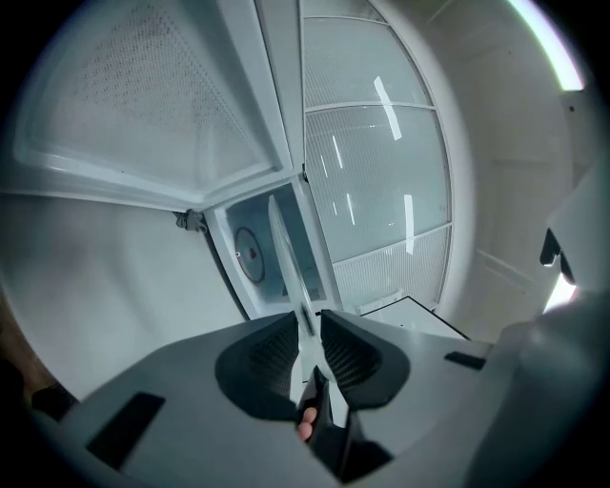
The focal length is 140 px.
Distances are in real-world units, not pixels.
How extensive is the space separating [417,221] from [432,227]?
21.8 centimetres

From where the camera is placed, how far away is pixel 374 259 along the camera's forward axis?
44.13 inches

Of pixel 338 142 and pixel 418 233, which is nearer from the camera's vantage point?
pixel 338 142

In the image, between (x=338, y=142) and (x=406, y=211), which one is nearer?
(x=338, y=142)

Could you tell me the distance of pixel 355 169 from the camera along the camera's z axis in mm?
899

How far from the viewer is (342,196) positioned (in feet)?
3.117

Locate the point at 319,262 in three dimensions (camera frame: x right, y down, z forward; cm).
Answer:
(2.8, 4.2, 30.4)

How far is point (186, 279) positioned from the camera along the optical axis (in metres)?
0.200

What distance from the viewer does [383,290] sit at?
4.031 feet

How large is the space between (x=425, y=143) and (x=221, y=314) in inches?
65.27

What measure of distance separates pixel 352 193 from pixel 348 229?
26.0cm

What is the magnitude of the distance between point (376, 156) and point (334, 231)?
2.049 ft

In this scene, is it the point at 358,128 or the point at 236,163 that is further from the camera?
the point at 358,128

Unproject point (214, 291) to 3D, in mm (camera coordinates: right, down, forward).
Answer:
(-195, 103, 267)

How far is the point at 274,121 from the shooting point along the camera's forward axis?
0.109 m

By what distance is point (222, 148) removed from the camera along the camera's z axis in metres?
0.133

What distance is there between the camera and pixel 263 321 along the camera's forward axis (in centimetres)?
8.7

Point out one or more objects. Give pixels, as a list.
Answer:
- plate [285, 262]
